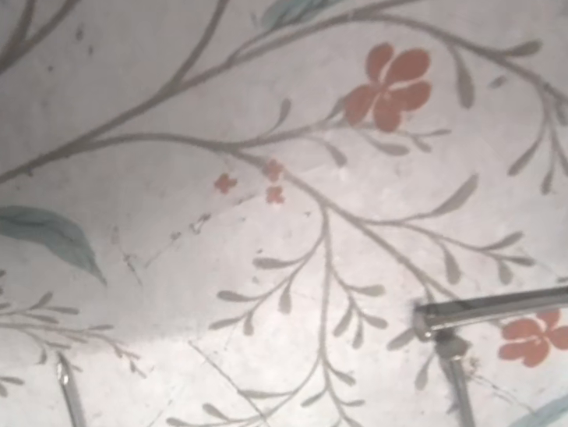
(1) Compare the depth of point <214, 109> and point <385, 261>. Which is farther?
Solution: point <385, 261>
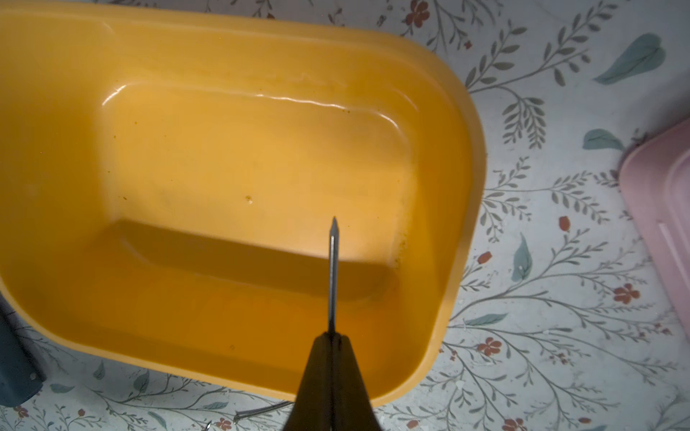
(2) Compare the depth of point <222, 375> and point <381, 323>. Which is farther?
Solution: point <381, 323>
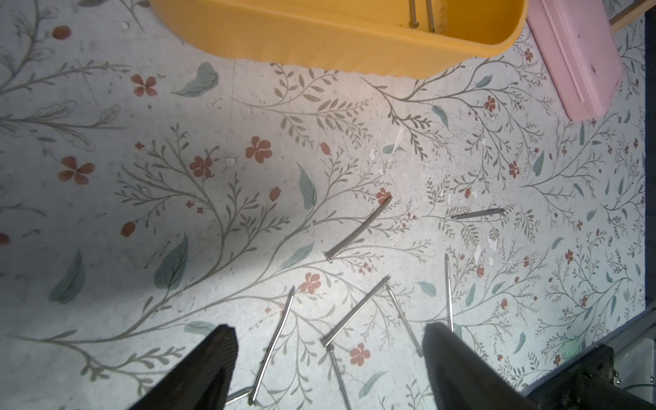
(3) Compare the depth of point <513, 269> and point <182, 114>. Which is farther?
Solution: point <513, 269>
